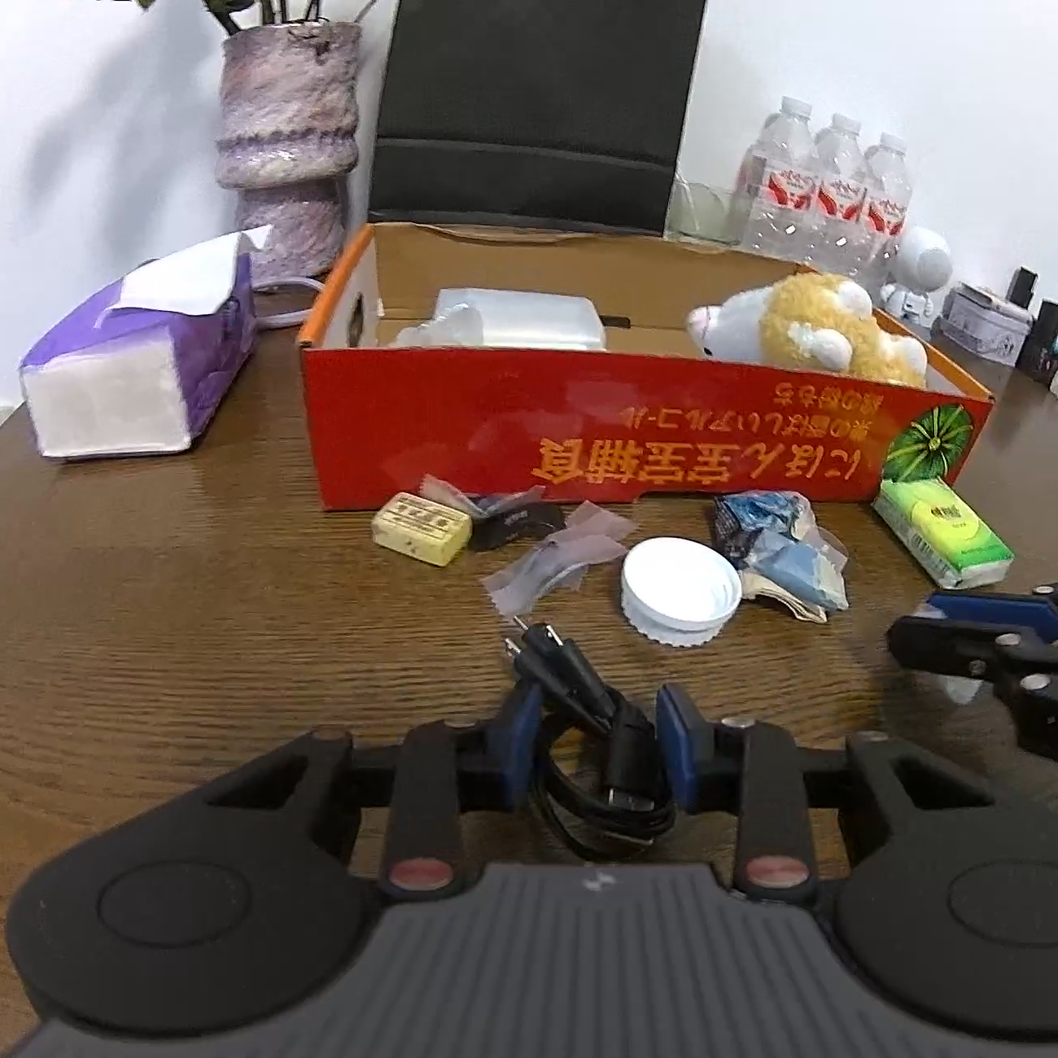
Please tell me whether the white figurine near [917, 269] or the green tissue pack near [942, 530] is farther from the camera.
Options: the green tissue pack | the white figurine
the white figurine

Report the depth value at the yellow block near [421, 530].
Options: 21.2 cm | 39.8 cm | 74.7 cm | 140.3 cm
21.2 cm

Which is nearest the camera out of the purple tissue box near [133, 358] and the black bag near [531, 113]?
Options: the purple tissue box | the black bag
the purple tissue box

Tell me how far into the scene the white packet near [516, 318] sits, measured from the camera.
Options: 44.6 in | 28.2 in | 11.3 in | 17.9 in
11.3 in

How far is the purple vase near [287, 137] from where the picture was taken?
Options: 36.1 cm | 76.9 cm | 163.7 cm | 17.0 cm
36.1 cm

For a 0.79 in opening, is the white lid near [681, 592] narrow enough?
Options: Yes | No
No

